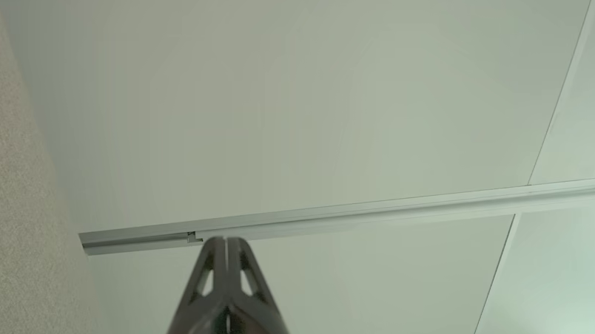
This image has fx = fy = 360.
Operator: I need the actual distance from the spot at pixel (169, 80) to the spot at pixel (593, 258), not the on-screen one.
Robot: 1175mm.
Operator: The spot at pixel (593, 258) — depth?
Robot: 1063mm.
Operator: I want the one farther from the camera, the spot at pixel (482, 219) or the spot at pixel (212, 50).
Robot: The spot at pixel (482, 219).
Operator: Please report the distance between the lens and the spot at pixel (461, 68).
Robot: 756mm.
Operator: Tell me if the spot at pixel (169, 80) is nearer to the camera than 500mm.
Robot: No.
